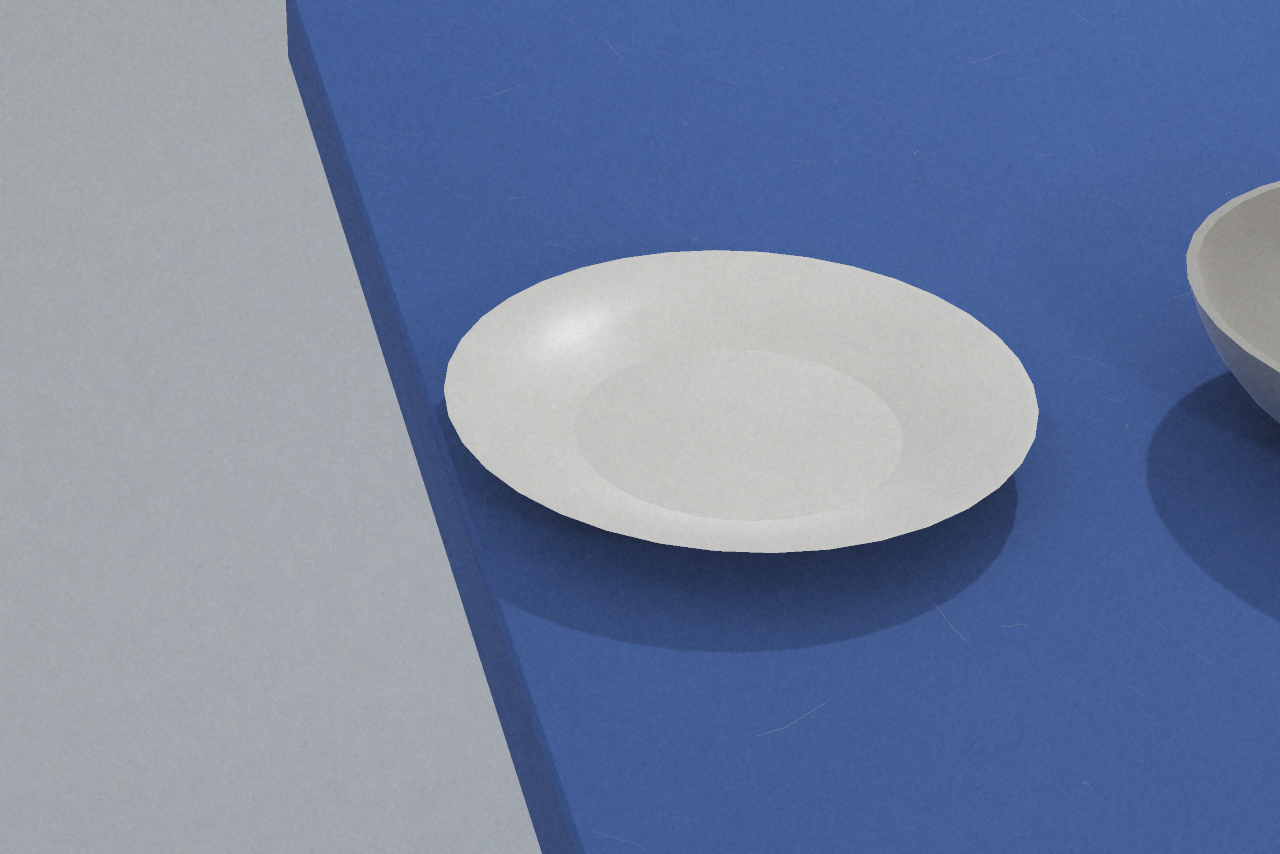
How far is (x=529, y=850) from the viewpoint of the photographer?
4.926 feet

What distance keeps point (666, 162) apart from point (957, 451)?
204mm

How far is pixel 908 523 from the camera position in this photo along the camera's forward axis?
62.6 cm

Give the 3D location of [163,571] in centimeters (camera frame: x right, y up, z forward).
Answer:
(-31.6, -9.6, 173.1)

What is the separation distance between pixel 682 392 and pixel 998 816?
0.596 ft

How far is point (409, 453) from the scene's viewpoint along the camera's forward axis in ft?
6.123

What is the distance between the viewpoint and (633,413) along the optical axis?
2.270ft

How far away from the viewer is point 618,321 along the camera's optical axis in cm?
72.1

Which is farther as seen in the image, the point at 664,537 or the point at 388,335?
the point at 388,335

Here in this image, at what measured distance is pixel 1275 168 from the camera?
2.766 feet

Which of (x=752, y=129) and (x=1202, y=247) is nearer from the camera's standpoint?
(x=1202, y=247)

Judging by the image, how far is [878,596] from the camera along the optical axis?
63.0cm

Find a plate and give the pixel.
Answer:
(741, 401)

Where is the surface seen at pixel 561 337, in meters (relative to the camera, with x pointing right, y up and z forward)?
(-0.021, 0.024, 0.711)

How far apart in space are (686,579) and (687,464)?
4.6 cm

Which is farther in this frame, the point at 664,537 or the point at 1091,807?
the point at 664,537

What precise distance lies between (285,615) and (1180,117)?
0.943m

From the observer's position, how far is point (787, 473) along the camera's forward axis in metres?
0.669
